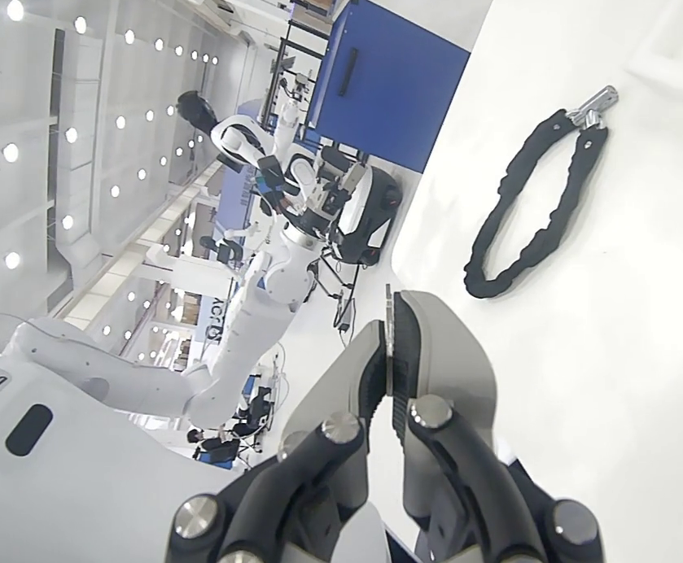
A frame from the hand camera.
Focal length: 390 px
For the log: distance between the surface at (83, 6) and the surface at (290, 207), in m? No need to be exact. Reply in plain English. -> Close to 5.72 meters.
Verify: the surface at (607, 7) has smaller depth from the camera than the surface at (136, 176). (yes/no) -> yes
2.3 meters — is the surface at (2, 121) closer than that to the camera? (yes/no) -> no
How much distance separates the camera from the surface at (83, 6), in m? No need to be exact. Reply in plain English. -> 4.61 meters.
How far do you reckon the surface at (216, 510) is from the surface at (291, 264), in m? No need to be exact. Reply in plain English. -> My estimate is 0.61 meters.
